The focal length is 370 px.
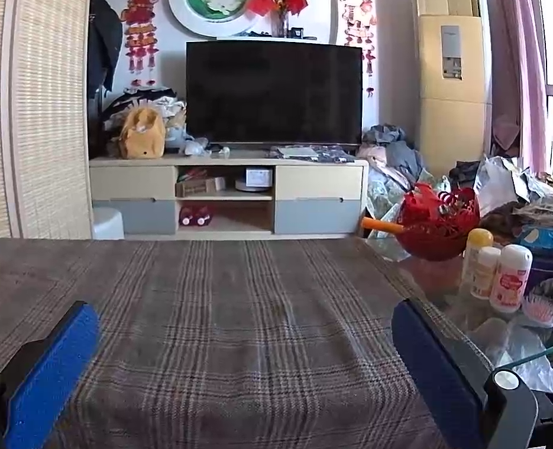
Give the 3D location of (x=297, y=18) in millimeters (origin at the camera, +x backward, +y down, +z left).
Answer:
(-2092, -1331, -160)

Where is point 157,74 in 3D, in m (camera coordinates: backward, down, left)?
(-2.094, -0.959, 0.750)

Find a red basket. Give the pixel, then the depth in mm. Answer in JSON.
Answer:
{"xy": [437, 222], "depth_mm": 697}

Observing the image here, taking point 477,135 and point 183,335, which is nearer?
point 183,335

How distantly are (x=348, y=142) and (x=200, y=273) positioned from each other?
177.4 cm

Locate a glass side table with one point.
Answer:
[550,350]

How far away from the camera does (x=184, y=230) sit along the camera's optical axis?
1.890 metres

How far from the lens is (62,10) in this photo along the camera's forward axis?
953 mm

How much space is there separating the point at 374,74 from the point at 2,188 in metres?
2.226

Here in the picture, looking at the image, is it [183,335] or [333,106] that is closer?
[183,335]

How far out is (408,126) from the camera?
7.681 ft

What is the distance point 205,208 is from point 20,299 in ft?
4.938

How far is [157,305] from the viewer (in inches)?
21.04

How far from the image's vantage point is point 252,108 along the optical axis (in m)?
2.082

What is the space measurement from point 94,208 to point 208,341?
57.49 inches

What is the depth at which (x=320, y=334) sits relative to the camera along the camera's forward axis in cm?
48.1

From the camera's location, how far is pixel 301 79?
2.084 meters

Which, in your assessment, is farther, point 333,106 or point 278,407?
point 333,106

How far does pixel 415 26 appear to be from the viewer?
6.310 feet
